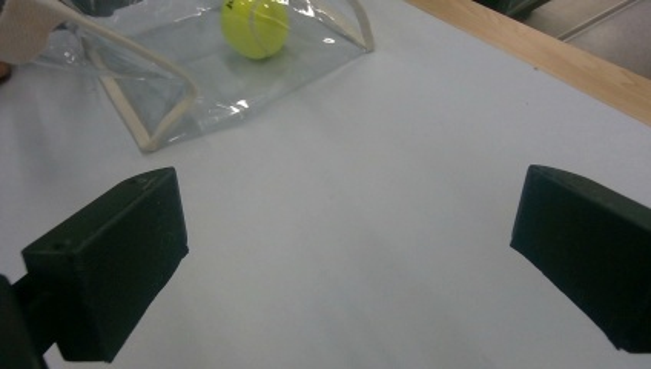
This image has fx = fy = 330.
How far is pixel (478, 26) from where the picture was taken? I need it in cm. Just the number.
40.8
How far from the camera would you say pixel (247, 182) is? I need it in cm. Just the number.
26.1
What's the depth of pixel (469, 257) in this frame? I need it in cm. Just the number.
21.7
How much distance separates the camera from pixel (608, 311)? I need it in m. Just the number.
0.067
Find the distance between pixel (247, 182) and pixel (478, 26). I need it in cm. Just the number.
34.7
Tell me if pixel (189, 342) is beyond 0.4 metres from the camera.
No.
